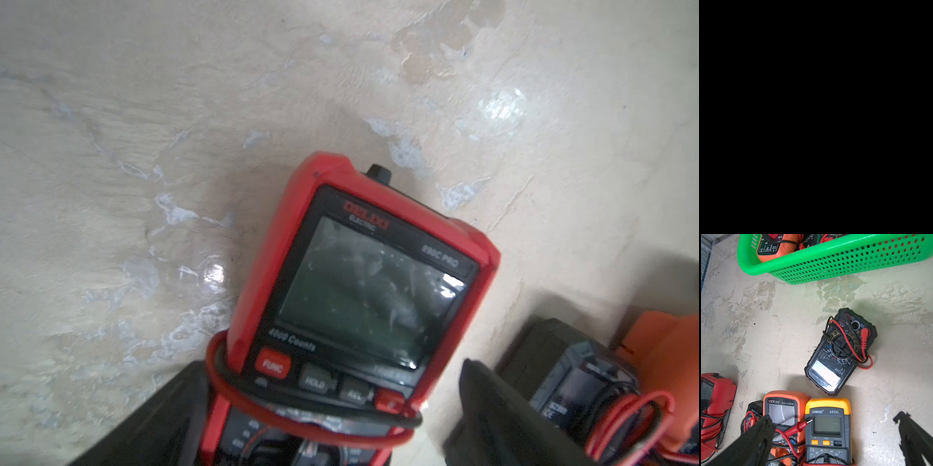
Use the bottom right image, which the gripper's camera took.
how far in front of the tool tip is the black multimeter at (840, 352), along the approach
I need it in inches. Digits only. 4.2
